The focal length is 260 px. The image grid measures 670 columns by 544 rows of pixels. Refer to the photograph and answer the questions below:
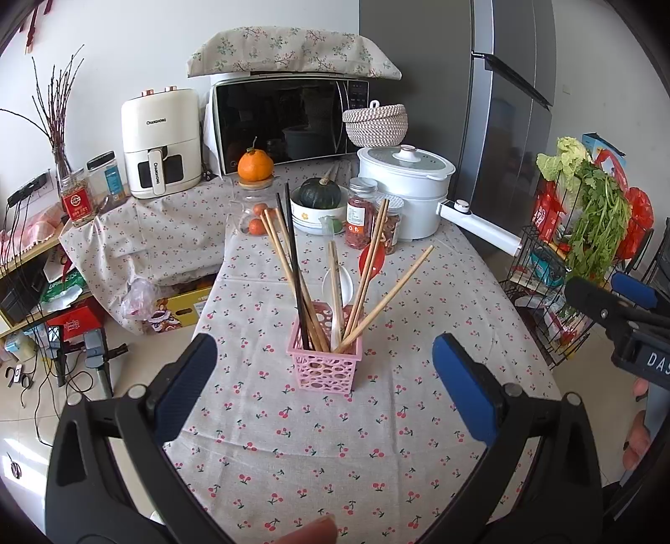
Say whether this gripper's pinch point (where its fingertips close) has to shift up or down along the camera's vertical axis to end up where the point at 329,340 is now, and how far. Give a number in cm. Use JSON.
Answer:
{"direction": "down", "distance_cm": 6.7}

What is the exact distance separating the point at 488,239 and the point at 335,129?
51.7 cm

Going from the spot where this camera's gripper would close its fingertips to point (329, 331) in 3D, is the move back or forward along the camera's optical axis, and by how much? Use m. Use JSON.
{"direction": "forward", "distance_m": 0.198}

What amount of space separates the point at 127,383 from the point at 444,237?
1.01 m

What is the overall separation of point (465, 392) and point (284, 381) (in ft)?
0.96

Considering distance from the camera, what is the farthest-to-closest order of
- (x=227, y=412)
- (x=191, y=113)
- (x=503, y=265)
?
(x=503, y=265), (x=191, y=113), (x=227, y=412)

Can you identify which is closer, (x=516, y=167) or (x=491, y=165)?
(x=491, y=165)

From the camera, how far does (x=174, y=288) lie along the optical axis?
2.267 feet

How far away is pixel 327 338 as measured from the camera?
0.30 meters

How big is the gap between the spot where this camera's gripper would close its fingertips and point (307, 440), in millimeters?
216

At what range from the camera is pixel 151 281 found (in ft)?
1.98

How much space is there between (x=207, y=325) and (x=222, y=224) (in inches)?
15.66

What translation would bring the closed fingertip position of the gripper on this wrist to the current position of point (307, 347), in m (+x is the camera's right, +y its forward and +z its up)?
(-0.019, 0.164, -0.066)

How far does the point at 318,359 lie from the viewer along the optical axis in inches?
10.33

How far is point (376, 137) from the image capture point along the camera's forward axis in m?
0.56

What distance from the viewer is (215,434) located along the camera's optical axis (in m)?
0.25

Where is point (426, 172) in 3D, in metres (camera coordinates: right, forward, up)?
(0.206, 0.467, 0.184)

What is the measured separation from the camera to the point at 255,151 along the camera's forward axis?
51.3 centimetres

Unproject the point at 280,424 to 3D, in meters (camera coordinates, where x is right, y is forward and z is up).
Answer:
(-0.053, 0.270, -0.199)

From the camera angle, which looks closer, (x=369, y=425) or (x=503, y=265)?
(x=369, y=425)

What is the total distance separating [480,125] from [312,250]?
0.58 meters

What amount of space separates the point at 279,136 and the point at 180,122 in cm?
27.4

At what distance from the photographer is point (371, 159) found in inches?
20.30

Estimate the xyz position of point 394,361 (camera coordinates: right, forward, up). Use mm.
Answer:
(102, 346, -142)

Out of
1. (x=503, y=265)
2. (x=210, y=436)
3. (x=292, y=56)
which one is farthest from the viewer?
(x=503, y=265)

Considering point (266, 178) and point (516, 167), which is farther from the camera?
point (516, 167)

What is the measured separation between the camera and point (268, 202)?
0.61 m
